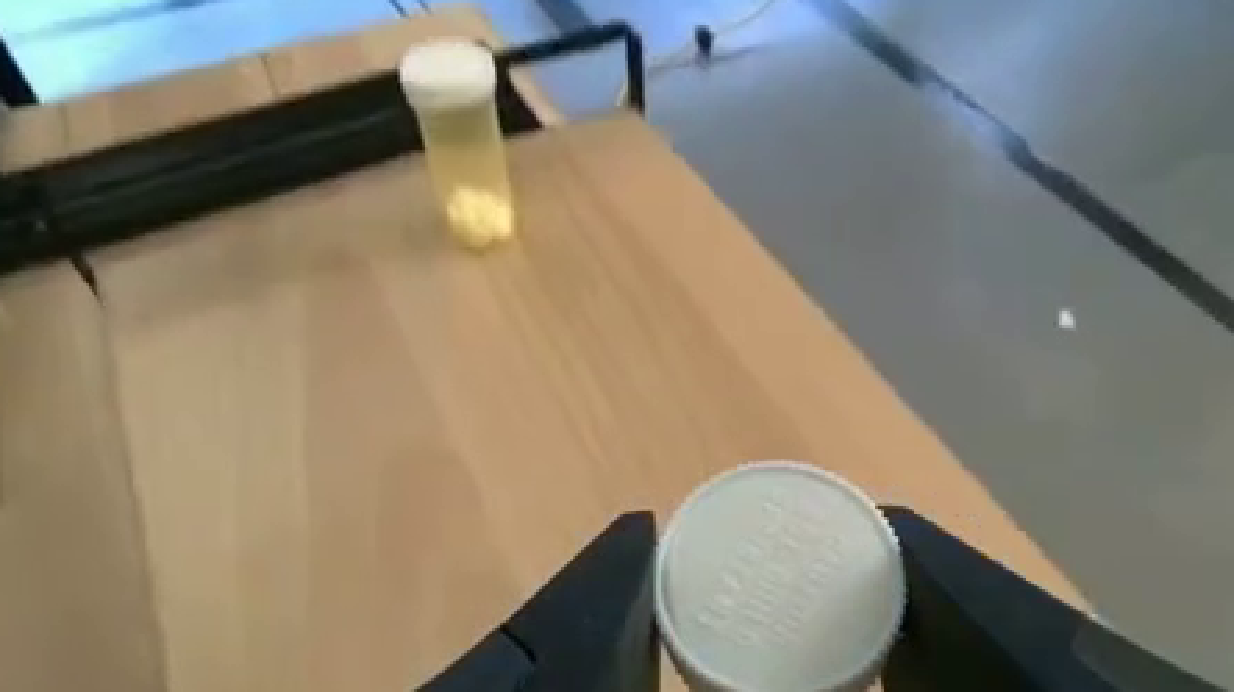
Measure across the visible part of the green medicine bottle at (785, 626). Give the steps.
Actual size ≈ 2.5 cm
Endpoints: (678, 673), (905, 575)
Size in pixels = √((905 - 678)² + (673 - 575)²) = 247 px
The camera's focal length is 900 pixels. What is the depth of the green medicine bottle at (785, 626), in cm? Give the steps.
Distance = focal length · actual size / size in pixels = 900 · 2.5 / 247 = 9.1 cm
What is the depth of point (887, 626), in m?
0.085
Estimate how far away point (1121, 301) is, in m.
1.689
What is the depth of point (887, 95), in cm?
212.0
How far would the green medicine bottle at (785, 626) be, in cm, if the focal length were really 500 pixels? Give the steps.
Distance = focal length · actual size / size in pixels = 500 · 2.5 / 247 = 5.1 cm
